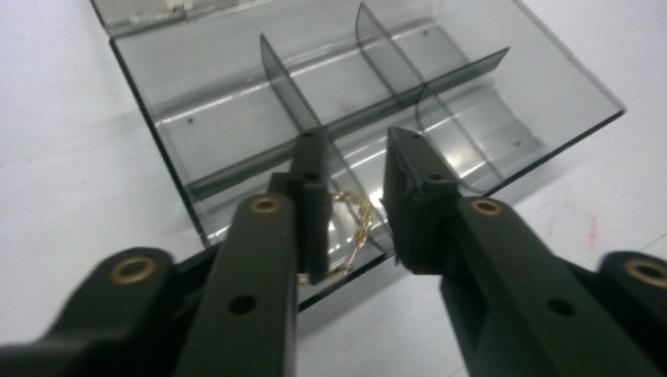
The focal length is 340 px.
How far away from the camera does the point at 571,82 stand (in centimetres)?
21.6

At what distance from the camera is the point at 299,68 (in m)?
0.19

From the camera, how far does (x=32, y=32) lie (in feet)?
0.57

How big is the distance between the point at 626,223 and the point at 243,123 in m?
0.21

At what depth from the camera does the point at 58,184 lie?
14.6 cm

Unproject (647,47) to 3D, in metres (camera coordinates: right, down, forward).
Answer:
(0.222, -0.100, 0.241)

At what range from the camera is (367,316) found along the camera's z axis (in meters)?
0.14

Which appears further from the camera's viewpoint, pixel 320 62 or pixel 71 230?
pixel 320 62

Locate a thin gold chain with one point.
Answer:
(365, 217)

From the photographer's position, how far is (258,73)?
18.5 centimetres

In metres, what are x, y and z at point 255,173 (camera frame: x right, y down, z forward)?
(-0.037, -0.007, 0.160)

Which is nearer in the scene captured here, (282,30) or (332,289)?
(332,289)

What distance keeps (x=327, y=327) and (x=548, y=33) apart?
24.0 centimetres

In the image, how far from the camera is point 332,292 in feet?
0.47

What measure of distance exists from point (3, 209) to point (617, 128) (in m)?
0.32

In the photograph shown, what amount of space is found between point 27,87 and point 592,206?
29.1cm

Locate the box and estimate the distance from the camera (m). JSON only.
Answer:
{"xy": [236, 134], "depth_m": 0.168}

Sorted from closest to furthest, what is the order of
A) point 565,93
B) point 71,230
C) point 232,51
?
point 71,230 < point 232,51 < point 565,93

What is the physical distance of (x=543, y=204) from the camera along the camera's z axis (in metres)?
0.18
